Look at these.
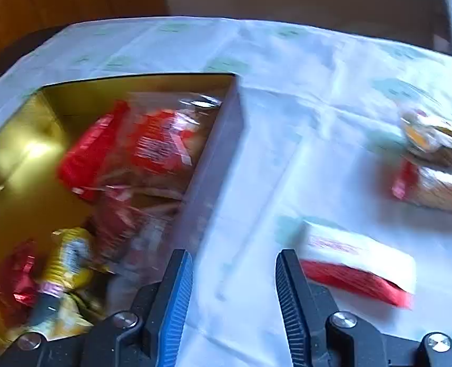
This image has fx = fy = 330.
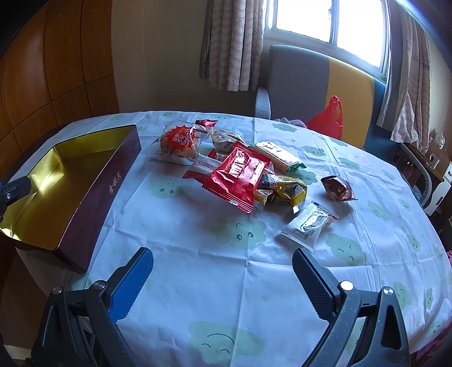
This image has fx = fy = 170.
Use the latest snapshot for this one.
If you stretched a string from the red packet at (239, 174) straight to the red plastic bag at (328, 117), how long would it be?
64.6 centimeters
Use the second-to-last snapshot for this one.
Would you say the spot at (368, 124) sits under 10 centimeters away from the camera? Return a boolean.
false
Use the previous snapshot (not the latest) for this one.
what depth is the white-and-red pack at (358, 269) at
18.4 centimeters
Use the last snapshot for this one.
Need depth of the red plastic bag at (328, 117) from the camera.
58.1 centimeters
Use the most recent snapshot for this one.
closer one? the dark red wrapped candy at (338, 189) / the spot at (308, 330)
the spot at (308, 330)
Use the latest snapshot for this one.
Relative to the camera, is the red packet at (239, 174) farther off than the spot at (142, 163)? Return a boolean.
false
